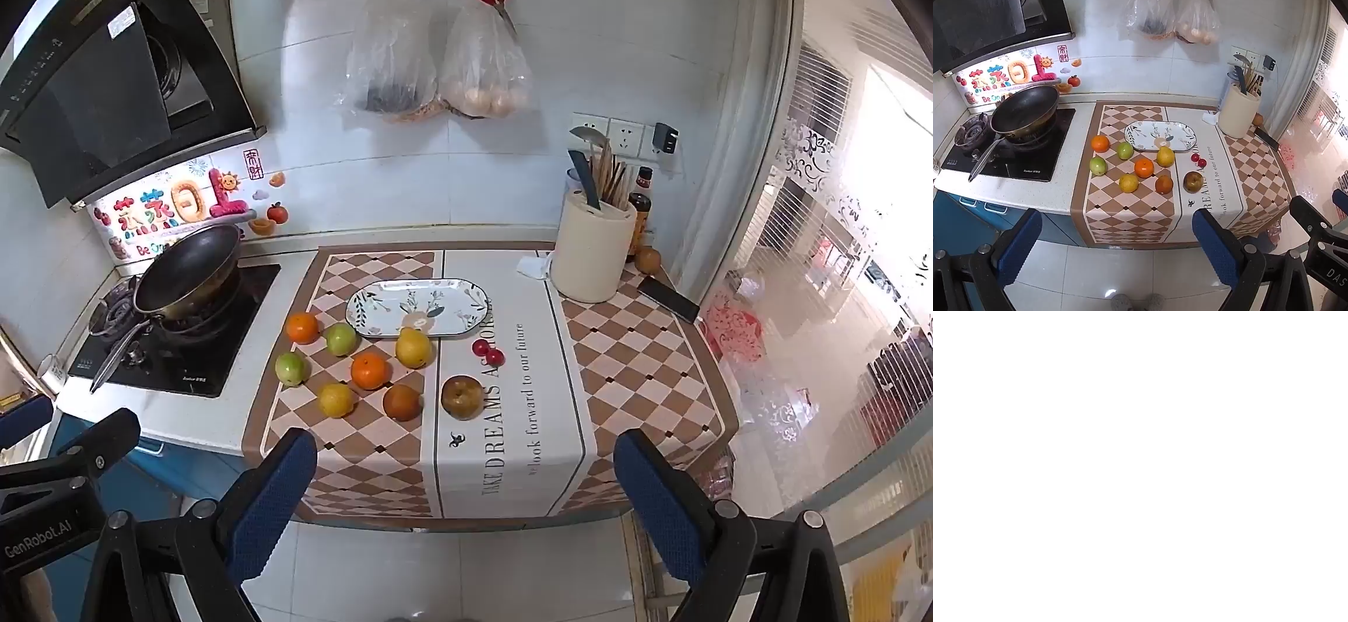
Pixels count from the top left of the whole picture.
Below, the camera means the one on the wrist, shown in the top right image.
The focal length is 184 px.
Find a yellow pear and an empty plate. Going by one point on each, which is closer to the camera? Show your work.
Yellow pear: at (1165, 156), depth: about 57.2 cm
Empty plate: at (1160, 135), depth: about 69.8 cm
Compare the depths: 57.2 < 69.8
Closer to the camera: yellow pear
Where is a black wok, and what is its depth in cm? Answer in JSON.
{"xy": [1025, 111], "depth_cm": 73.9}
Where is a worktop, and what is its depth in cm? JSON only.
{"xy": [1067, 168], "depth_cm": 62.3}
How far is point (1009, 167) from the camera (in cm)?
62.8
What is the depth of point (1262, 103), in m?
0.753
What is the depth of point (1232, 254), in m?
0.063
